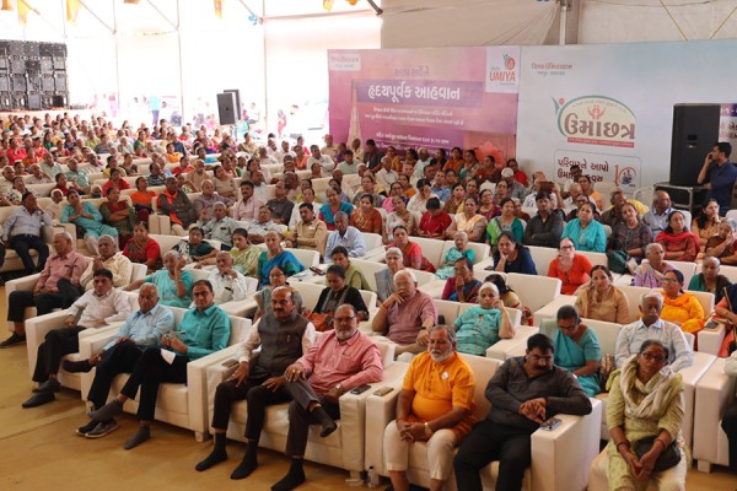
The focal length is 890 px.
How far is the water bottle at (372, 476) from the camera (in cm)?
495.7
